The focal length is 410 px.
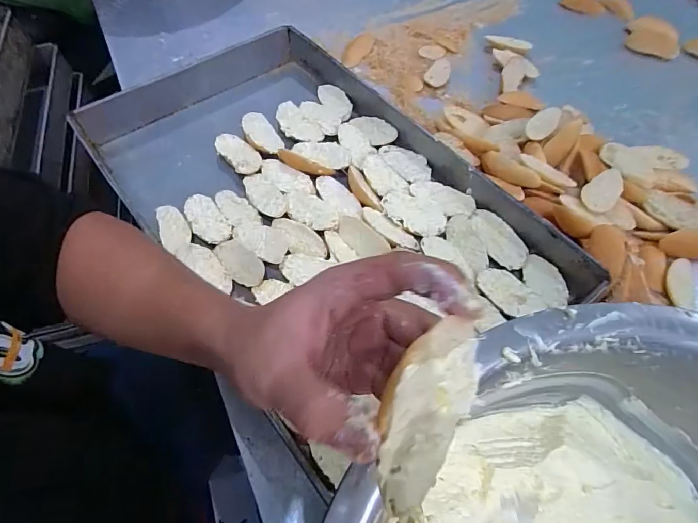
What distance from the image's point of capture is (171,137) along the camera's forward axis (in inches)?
23.88

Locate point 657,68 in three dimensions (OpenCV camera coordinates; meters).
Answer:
(0.531, -0.333, 0.706)

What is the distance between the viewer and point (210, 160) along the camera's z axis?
590 mm

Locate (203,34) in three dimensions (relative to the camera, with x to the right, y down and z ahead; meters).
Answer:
(-0.265, -0.414, 0.746)

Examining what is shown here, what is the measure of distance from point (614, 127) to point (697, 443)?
0.479m

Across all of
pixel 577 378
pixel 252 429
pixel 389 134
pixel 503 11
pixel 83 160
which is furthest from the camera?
pixel 503 11

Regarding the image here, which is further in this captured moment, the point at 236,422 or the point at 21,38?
the point at 21,38

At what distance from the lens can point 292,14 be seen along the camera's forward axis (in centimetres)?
78.7

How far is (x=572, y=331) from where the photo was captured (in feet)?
1.013

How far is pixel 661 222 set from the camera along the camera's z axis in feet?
1.702

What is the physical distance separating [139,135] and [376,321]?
0.560 metres

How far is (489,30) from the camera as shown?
748mm

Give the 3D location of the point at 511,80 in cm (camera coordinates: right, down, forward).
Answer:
(27.3, -30.5, 68.9)

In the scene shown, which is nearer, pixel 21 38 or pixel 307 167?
pixel 307 167

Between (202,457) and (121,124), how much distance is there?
0.467m

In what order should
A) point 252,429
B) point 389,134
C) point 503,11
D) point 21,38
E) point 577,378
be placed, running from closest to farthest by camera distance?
point 577,378 < point 252,429 < point 389,134 < point 21,38 < point 503,11

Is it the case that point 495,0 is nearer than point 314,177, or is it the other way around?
point 314,177

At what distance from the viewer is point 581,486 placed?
342 mm

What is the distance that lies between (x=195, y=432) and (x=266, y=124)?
429 millimetres

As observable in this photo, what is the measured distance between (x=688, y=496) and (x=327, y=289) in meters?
0.417

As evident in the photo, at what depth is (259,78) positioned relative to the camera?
2.249ft

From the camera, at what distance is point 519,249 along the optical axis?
495mm

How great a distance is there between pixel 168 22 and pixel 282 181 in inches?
18.64
